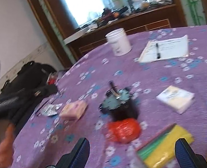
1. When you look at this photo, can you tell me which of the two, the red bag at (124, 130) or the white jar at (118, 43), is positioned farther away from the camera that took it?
The white jar lies farther out.
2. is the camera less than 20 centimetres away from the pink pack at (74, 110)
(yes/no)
no
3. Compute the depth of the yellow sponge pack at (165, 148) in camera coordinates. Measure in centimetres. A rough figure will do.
The yellow sponge pack at (165, 148) sits about 18 centimetres away.
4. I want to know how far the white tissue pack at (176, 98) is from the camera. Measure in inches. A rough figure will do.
Roughly 10 inches.
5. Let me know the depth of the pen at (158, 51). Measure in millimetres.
The pen at (158, 51) sits about 497 millimetres away.
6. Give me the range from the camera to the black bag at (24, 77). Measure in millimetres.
That's 1397 millimetres.
